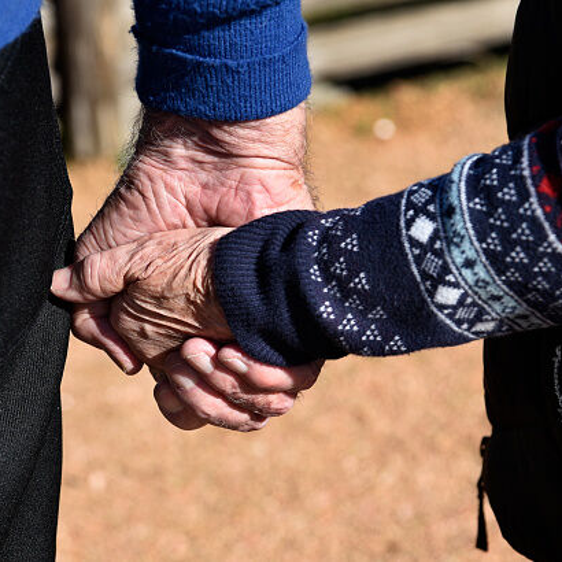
How long is the ribbed sweater cuff at <269, 292> in reality?
A. 0.085 meters
B. 0.040 meters
=> A. 0.085 meters
What's the distance from my viewpoint to the ribbed sweater cuff at <269, 292>?
A. 0.884 meters
B. 0.180 meters
C. 0.306 meters
D. 0.520 meters
=> A. 0.884 meters
